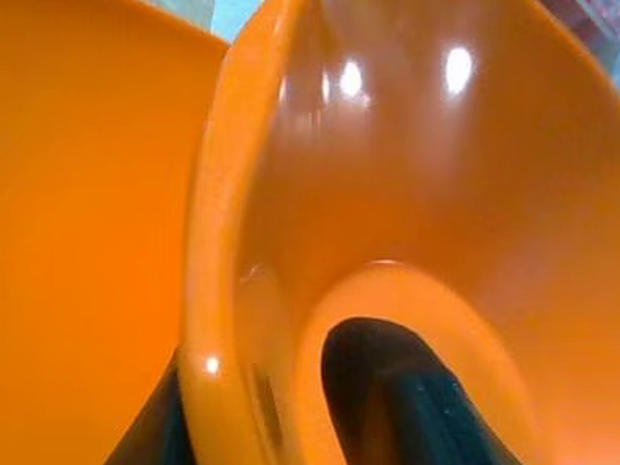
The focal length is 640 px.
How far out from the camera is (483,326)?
18.2cm

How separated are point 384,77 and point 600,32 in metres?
0.226

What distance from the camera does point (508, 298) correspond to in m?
0.185

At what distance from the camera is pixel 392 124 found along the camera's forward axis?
139mm

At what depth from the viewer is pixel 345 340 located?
0.315ft

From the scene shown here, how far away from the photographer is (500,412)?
17.3 centimetres

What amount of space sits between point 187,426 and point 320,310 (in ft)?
0.257

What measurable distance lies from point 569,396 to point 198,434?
0.158 m

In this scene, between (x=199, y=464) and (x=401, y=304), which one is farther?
(x=401, y=304)

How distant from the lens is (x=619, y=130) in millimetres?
180

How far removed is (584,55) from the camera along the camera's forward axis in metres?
0.166

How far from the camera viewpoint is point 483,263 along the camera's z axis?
0.180 meters

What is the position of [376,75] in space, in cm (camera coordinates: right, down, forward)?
(1.2, -3.0, 12.6)

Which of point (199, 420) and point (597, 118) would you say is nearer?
point (199, 420)

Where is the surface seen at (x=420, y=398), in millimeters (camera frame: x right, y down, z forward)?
(12, 18, 70)

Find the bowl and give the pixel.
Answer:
[522, 193]
